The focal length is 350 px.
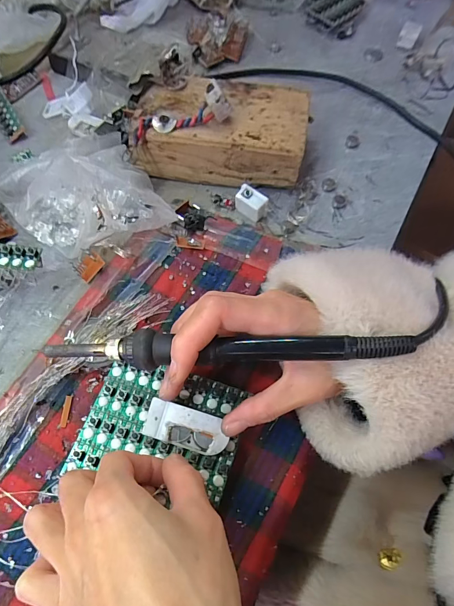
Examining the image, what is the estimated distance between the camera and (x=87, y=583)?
10.4 cm

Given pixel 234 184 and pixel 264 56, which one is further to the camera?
pixel 264 56

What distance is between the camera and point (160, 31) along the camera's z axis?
0.484m

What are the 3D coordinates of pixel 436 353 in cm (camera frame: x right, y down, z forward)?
(10.2, 2.9, 18.2)

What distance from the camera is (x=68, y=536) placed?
4.78 inches

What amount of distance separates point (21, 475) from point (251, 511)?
0.147 meters

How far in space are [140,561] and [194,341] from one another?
0.100 metres

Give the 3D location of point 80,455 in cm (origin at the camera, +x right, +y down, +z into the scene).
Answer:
(-8.9, 9.3, 19.0)

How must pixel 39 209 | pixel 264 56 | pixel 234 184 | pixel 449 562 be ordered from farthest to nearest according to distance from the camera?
pixel 264 56
pixel 234 184
pixel 39 209
pixel 449 562

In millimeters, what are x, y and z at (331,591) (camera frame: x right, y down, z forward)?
(75, 209, 218)

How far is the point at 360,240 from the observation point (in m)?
0.329

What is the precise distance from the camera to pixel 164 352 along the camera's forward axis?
0.625 ft

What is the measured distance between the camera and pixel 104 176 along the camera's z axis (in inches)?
10.94

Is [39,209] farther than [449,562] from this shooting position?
Yes

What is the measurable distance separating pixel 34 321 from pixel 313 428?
215 mm

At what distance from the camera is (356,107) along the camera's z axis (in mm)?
435

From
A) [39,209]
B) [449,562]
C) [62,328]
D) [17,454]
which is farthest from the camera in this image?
[39,209]

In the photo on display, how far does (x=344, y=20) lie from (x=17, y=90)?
1.260 feet

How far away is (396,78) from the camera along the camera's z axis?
0.470 metres

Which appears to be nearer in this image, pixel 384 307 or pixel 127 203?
pixel 384 307

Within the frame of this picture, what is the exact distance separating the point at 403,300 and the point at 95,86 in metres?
0.381

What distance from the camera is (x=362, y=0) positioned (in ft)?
1.748

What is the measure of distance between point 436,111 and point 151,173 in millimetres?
302
